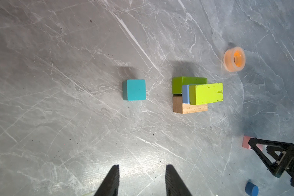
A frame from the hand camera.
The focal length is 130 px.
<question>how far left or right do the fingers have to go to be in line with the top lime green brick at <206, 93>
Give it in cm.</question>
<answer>Right: 10.4 centimetres</answer>
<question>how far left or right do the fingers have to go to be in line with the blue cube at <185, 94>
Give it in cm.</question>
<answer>Right: 7.5 centimetres</answer>
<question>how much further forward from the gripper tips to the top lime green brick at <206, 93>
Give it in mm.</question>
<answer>126 millimetres</answer>
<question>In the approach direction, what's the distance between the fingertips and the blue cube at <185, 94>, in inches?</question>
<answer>5.2 inches</answer>
